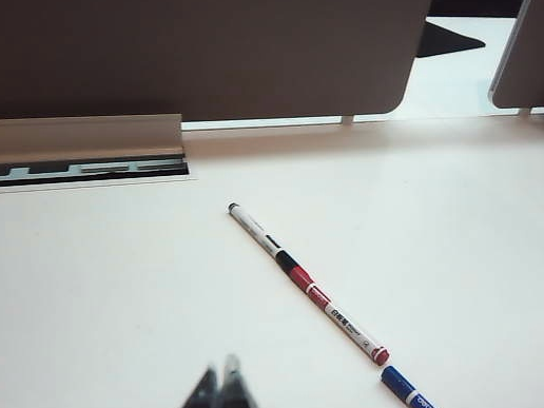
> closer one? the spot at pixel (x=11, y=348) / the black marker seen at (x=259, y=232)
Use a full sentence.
Measured from the camera, the closer of the spot at pixel (x=11, y=348) and the black marker seen at (x=259, y=232) is the spot at pixel (x=11, y=348).
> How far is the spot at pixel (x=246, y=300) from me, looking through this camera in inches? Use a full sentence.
As far as I can tell, the spot at pixel (x=246, y=300) is 21.1 in from the camera.
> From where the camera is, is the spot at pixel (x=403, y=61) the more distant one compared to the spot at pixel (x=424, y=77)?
No
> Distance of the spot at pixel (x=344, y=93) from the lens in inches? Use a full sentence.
Along the camera's viewing axis, the spot at pixel (x=344, y=93) is 33.9 in out.
